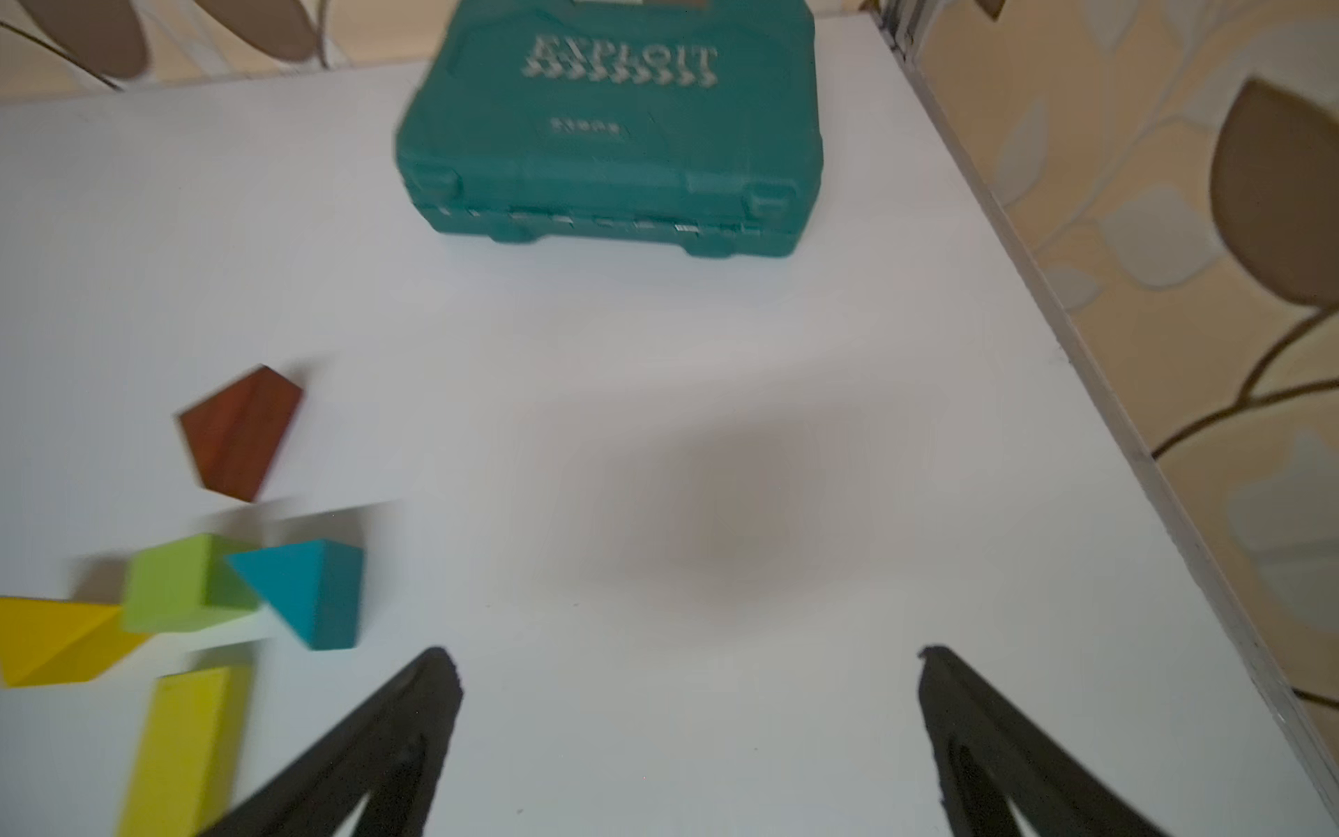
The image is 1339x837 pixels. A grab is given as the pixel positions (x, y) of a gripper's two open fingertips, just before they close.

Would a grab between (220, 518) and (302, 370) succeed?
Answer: Yes

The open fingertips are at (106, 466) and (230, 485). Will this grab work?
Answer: No

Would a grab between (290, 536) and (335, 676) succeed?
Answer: Yes

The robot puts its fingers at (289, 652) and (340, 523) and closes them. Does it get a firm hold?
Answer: Yes

